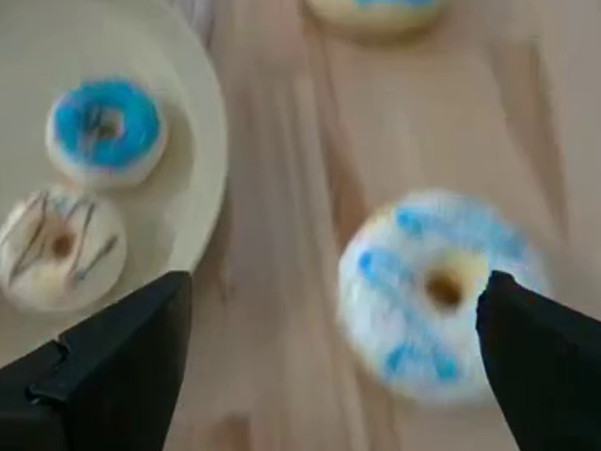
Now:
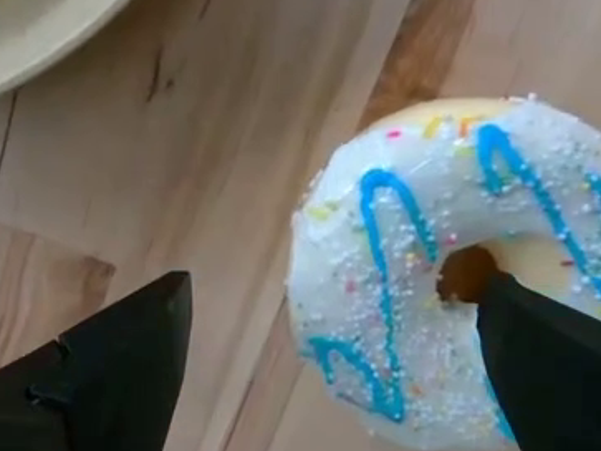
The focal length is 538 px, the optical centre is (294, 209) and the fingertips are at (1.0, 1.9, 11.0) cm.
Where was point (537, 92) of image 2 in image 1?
[412, 189]
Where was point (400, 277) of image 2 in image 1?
[404, 300]
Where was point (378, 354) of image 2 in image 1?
[421, 342]
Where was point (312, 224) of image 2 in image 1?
[348, 300]
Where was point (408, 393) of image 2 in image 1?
[451, 356]
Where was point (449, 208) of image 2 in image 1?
[404, 255]
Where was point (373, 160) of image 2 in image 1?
[358, 251]
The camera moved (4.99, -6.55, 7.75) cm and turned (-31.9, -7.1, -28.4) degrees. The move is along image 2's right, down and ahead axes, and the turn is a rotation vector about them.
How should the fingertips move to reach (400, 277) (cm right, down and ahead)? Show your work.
In image 1: (404, 300)
Lens distortion: small
Corrected for the turn = (404, 300) rotated by (31.9, 7.1, 28.4) degrees = (496, 64)
Parallax in y = 64 − 277 = -213 px
Pixels from centre = 64 − 209 = -145 px
Depth = (focal length × move down − pixels from centre × move ahead) / parallax = (538 × (-6.55) − (-145) × 7.75) / (-213) = (-3523.9 − (-1123.75)) / (-213) = -2400.15 / (-213) = 11.3 cm
Right of the camera = (x − centre x) × depth / focal length = (400 − 294) × 11.3 / 538 = 2.2 cm
Down from the camera = (y − centre y) × depth / focal length = (277 − 209) × 11.3 / 538 = 1.4 cm
From the fingertips = (right, down, depth) − fingertips = (2.2, 1.4, 11.3) − (1.0, 1.9, 11.0) = (1.2, -0.5, 0.3) cm
Would closing now pinch that exact spot? yes
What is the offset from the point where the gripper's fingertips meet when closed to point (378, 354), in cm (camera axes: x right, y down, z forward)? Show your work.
In image 1: (421, 342)
Lens distortion: small
Corrected for the turn = (421, 342) rotated by (31.9, 7.1, 28.4) degrees = (485, 110)
Parallax in y = 110 − 354 = -244 px
Pixels from centre = 110 − 209 = -99 px
Depth = (focal length × move down − pixels from centre × move ahead) / parallax = (538 × (-6.55) − (-99) × 7.75) / (-244) = (-3523.9 − (-767.25)) / (-244) = -2756.65 / (-244) = 11.3 cm
Right of the camera = (x − centre x) × depth / focal length = (378 − 294) × 11.3 / 538 = 1.8 cm
Down from the camera = (y − centre y) × depth / focal length = (354 − 209) × 11.3 / 538 = 3.0 cm
From the fingertips = (right, down, depth) − fingertips = (1.8, 3.0, 11.3) − (1.0, 1.9, 11.0) = (0.8, 1.1, 0.3) cm
Would closing now pinch that exact spot? maybe
